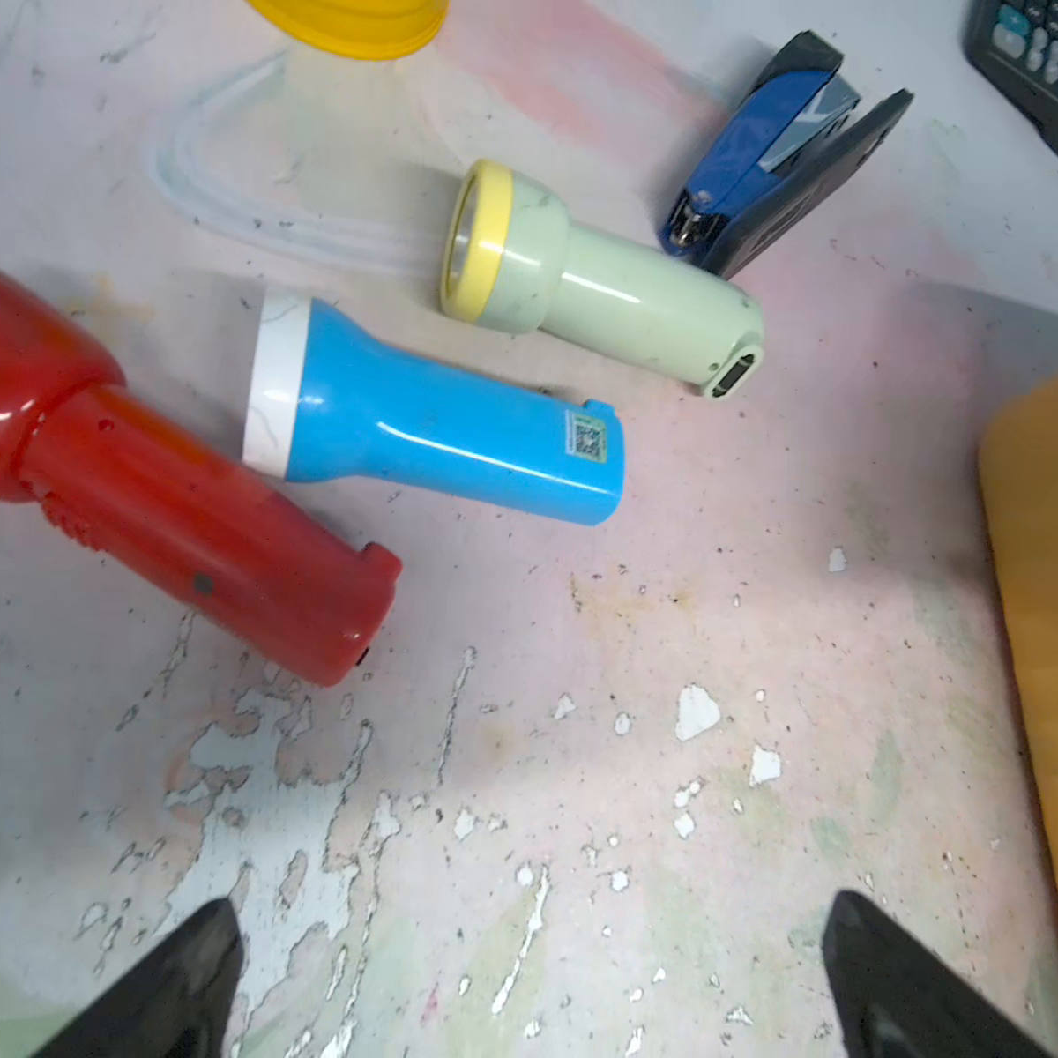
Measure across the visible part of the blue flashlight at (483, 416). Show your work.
Actual size: about 11.2 cm
Edges: (251, 382), (623, 437)
Size in the image = sqrt((623 - 251)^2 + (437 - 382)^2) = 376 px
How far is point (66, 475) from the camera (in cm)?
13.8
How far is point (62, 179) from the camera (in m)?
0.180
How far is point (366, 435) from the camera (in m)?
0.164
